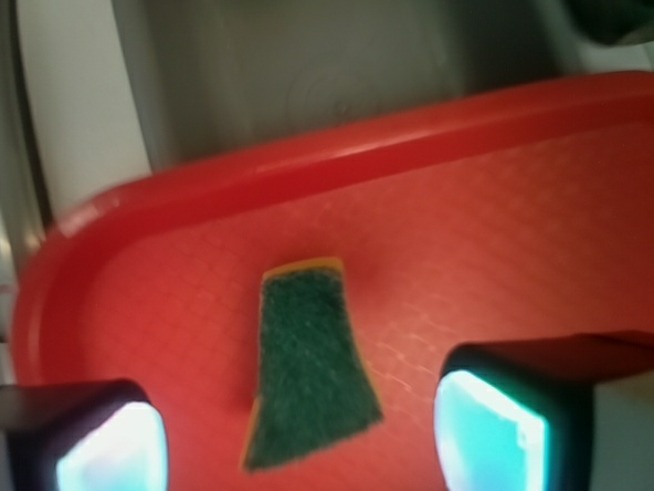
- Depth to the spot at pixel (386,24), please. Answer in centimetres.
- Around 14.3 cm.
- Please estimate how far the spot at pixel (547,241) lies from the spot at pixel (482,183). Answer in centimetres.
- The distance is about 3.3 cm.
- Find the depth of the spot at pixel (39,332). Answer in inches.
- It's 4.6 in away.
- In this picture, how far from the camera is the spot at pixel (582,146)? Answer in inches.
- Depth: 5.4 in.
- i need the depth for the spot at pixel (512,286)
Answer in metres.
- About 0.136 m from the camera.
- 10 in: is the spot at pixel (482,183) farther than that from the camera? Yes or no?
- no
